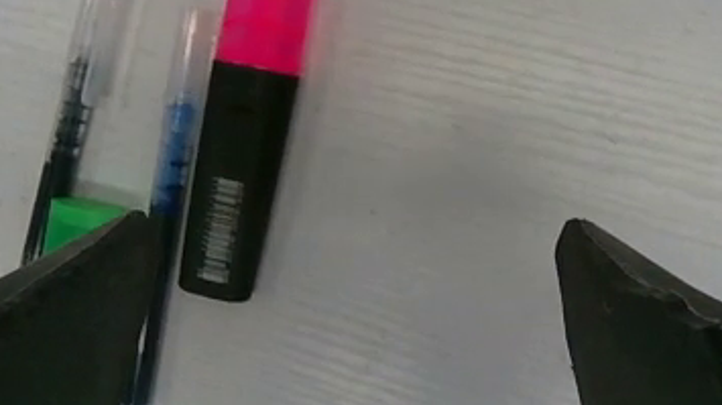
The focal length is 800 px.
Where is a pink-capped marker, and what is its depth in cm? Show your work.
Pixel: (257, 66)
Edges: (203, 122), (285, 138)
Apparent size = sqrt((285 - 203)^2 + (138 - 122)^2) = 84 px
Real size: about 2.5 cm
Distance from the camera = focal length * real size / apparent size = 800 * 2.5 / 84 = 23.8 cm
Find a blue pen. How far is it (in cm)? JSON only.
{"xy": [194, 53], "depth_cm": 25.8}
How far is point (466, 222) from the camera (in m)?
0.250
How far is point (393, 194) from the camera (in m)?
0.252
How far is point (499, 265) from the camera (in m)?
0.249
